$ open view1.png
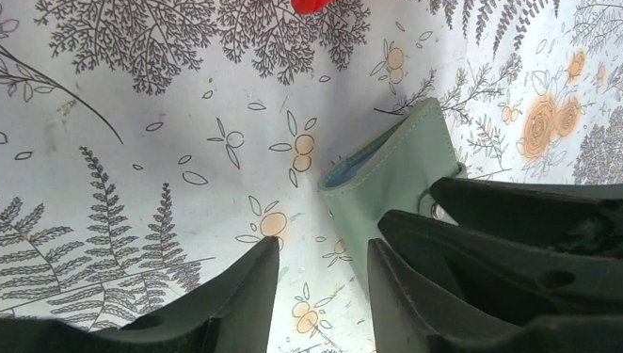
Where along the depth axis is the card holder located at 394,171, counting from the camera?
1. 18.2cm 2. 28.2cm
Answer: 1. 18.2cm
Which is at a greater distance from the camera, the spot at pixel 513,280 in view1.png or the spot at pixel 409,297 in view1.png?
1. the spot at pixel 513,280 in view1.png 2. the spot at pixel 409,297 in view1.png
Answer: 1. the spot at pixel 513,280 in view1.png
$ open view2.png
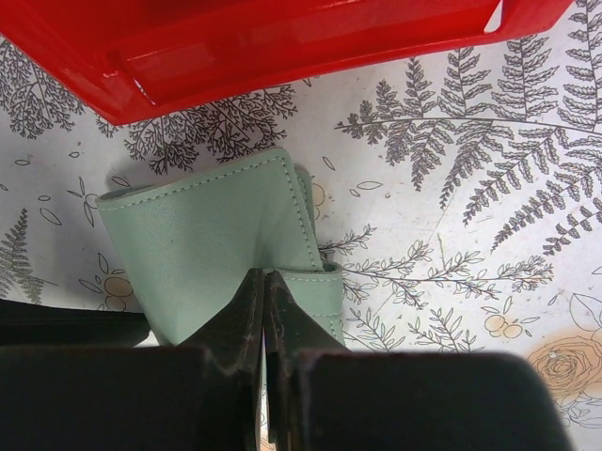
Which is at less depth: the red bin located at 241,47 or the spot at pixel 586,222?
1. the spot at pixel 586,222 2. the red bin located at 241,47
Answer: 2. the red bin located at 241,47
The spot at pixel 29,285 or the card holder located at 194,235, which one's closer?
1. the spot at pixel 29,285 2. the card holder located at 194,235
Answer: 2. the card holder located at 194,235
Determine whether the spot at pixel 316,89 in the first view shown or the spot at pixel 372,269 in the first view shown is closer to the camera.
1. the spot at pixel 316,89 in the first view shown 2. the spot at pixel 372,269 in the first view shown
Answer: 2. the spot at pixel 372,269 in the first view shown
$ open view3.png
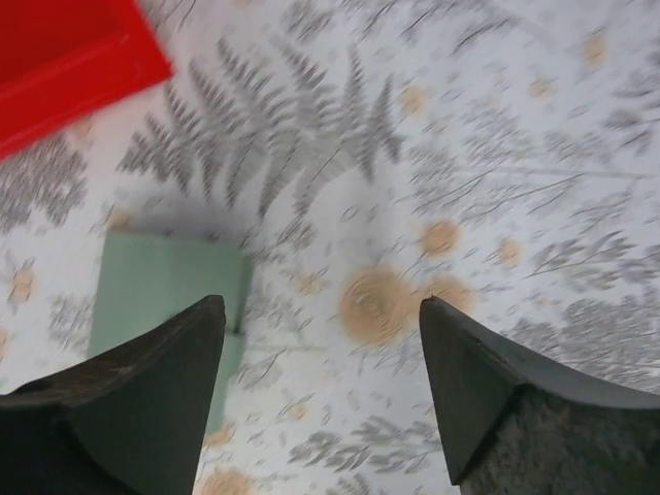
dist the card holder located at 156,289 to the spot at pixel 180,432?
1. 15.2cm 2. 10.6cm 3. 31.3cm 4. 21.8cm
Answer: 1. 15.2cm
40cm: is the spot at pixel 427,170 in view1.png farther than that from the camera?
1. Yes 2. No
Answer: 2. No
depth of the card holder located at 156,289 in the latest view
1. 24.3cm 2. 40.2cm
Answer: 1. 24.3cm
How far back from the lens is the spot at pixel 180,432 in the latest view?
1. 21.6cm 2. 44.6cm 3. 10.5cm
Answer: 3. 10.5cm
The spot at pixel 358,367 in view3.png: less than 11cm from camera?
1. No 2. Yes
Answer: 1. No
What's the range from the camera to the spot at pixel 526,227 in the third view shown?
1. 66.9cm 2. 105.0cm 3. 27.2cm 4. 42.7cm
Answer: 3. 27.2cm
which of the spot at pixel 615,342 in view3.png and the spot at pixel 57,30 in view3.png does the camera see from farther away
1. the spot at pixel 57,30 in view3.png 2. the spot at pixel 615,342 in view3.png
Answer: 2. the spot at pixel 615,342 in view3.png
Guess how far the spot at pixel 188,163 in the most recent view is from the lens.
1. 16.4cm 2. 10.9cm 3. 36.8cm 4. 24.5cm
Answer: 4. 24.5cm
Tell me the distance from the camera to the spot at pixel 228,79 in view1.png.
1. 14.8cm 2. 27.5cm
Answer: 1. 14.8cm
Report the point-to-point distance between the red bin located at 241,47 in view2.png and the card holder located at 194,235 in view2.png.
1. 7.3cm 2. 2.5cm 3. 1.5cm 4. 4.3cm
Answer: 1. 7.3cm
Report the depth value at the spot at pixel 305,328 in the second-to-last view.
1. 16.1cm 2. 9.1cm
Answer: 2. 9.1cm
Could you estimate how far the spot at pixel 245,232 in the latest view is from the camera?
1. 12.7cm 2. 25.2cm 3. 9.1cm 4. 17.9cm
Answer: 2. 25.2cm
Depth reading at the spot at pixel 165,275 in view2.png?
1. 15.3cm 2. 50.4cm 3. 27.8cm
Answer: 1. 15.3cm
